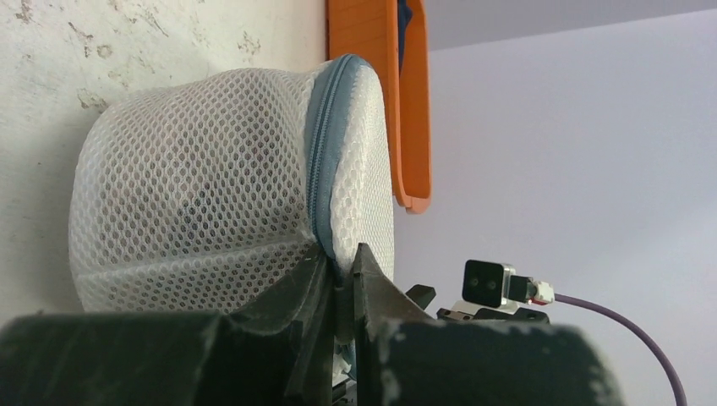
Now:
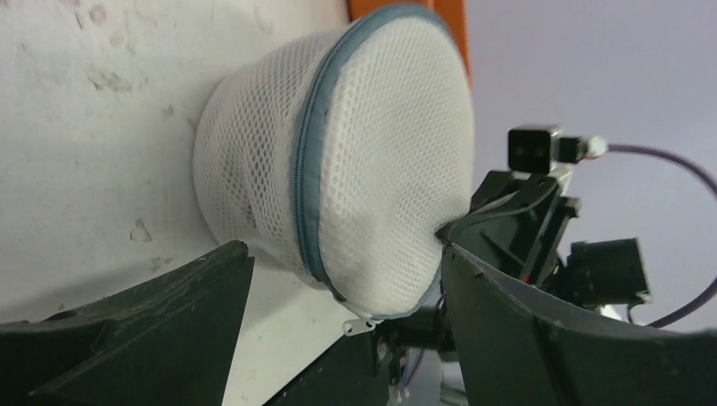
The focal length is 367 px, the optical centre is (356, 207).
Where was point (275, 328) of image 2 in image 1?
hidden
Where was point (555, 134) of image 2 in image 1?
moved
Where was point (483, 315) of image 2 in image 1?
on the gripper
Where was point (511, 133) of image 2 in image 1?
moved
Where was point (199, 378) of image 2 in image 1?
on the gripper
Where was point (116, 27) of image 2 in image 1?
[117, 64]
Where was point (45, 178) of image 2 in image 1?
[2, 168]
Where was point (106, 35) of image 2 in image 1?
[106, 68]
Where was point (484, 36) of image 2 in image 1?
[445, 154]
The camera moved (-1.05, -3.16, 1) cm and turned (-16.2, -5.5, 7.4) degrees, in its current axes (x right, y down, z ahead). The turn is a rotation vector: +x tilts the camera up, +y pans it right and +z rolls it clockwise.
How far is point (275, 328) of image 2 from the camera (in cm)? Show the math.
Match in image 1: hidden, so can't triangulate
Depth by eye ~ 29.6 cm
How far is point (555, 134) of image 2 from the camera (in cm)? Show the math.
Match in image 1: it moved, so can't triangulate
Depth by eye ~ 31.4 cm
